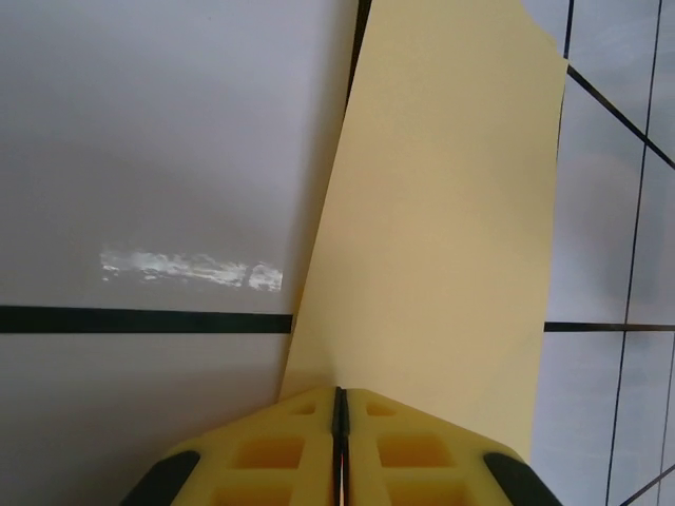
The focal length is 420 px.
1. Would you say point (x=526, y=166) or point (x=425, y=135) is farther from the camera?
[A] point (x=425, y=135)
[B] point (x=526, y=166)
B
2. Tell me how far into the scene point (x=594, y=110) sits, measured from the camera.
[A] 2.2 in
[B] 4.7 in
[C] 6.9 in
[D] 3.2 in
C
3. What's the range from the camera to point (x=498, y=31)?
[A] 10.0 in
[B] 5.1 in
B
4. How far back from the lens is point (x=204, y=402)?
[A] 3.1 in
[B] 1.4 in
A
5. the depth at point (x=71, y=164)?
[A] 1.1 in
[B] 0.5 in
[C] 5.2 in
[D] 2.5 in
D
6. So how far away from us is point (x=117, y=328) in this picture?
[A] 2.7 in
[B] 5.4 in
[C] 10.8 in
A
